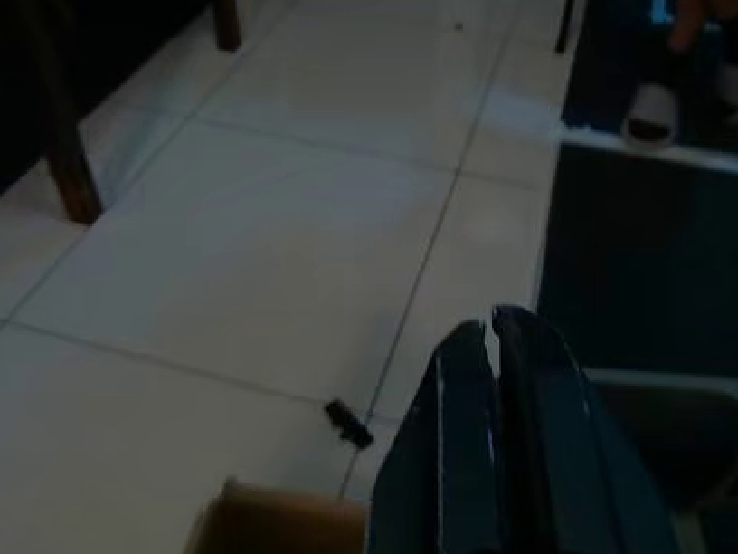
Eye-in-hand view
Relative to the camera, the spot at (378,504) sits at a depth of 0.079 m.
Relative to the camera, the spot at (46,109) sits at a depth of 1.012 m.
Relative to the camera, the spot at (47,277) sits at a depth of 1.083 m.
Relative to the camera, the spot at (172,402) sits at a depth of 0.943 m.
Relative to the camera, the spot at (525,317) sits at a depth of 0.103 m.
Relative to the camera, the spot at (58,303) sits at a depth of 1.052 m.
